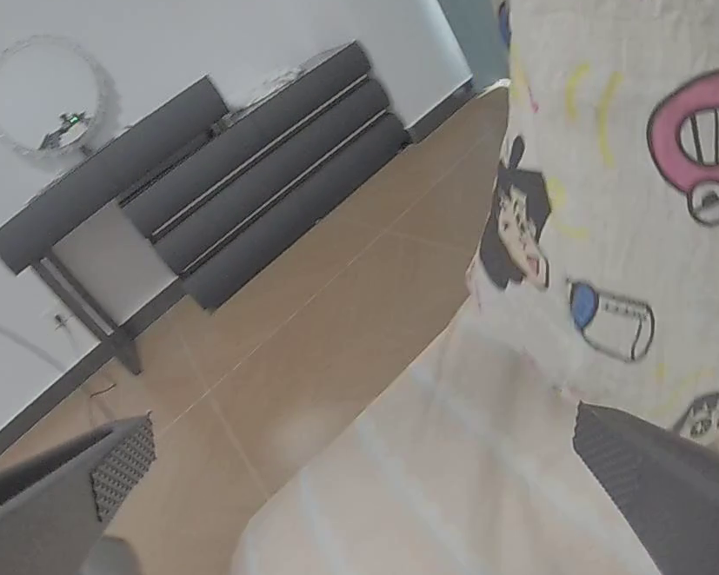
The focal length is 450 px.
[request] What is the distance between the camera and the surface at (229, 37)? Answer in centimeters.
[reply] It's about 175.1 centimeters away.
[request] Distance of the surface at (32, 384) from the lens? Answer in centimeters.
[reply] About 176.6 centimeters.
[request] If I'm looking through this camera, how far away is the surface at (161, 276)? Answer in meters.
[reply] About 1.924 meters.
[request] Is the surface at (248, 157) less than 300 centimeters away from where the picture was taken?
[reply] Yes.
